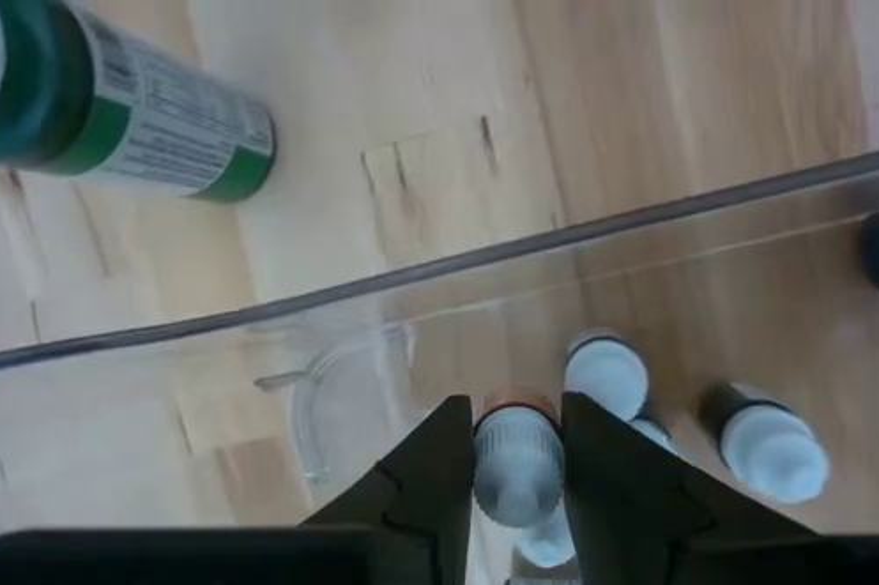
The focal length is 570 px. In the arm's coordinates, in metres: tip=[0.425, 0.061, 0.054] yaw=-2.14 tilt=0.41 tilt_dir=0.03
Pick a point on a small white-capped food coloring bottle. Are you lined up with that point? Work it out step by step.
Small white-capped food coloring bottle: pixel (517, 472)
Where the gripper would land: (522, 423)
Gap right in the image ≈ 0.003 m
Gap up in the image ≈ -0.004 m
Image right, in the arm's axes = (cos(yaw), sin(yaw)) = (cos(-2.14), sin(-2.14)) = (-0.539, -0.842)
Image up, in the arm's axes = (-sin(yaw), cos(yaw)) = (0.842, -0.539)
Move = gap right · image right + gap up · image up = 0.003 · (-0.539, -0.842) + (-0.004) · (0.842, -0.539) = (-0.005, 0.000) m
New position = tip + move = (0.425, 0.061) + (-0.005, 0.000) = (0.420, 0.061) m
Length of the move = √((-0.005)² + 0.000²) = 0.005 m
Lined up (within 0.02 m)? 0.005 < 0.02, so yes
